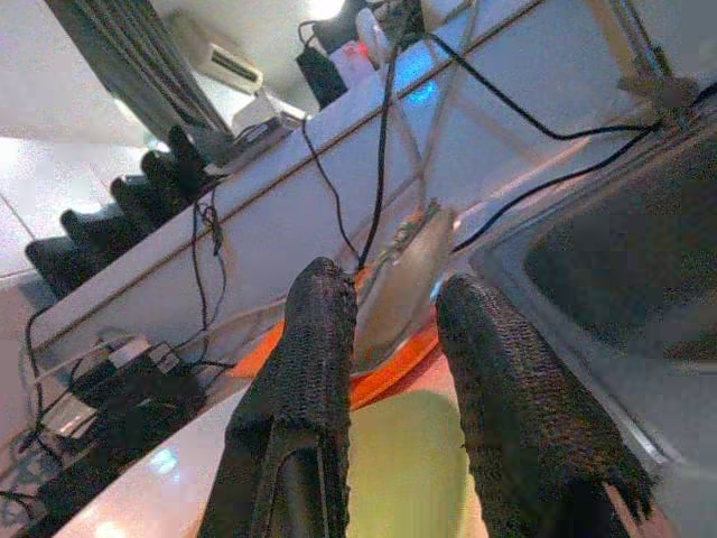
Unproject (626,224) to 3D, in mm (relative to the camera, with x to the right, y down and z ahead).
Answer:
(262, -47, 444)

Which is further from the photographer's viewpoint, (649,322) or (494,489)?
(649,322)

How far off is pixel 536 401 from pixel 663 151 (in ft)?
1.61

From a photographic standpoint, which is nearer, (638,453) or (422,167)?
(638,453)

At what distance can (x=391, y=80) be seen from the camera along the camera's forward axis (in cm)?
49.5

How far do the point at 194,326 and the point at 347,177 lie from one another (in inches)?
11.86

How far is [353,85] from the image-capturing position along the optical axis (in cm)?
58.2

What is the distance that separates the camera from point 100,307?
2.144 feet

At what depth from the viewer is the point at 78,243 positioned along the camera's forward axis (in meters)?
0.66

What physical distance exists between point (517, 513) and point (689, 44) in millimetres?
618

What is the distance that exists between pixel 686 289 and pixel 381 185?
324 millimetres

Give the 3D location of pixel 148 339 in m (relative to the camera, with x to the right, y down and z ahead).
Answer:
(-0.307, 0.097, 0.654)

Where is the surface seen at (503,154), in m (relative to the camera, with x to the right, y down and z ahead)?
(0.169, -0.140, 0.537)

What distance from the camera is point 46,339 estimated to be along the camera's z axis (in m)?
0.66

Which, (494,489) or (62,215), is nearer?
(494,489)

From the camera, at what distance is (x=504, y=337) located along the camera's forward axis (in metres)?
0.07

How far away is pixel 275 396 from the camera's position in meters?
0.07

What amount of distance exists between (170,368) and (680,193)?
2.022 feet

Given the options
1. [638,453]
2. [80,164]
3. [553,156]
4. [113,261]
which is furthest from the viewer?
[80,164]

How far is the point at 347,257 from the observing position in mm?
568

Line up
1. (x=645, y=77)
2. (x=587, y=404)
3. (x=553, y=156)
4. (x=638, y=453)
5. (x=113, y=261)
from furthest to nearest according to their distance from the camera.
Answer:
(x=113, y=261), (x=553, y=156), (x=645, y=77), (x=638, y=453), (x=587, y=404)

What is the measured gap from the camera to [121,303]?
0.65 m

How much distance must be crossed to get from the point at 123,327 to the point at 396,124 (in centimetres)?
48.0
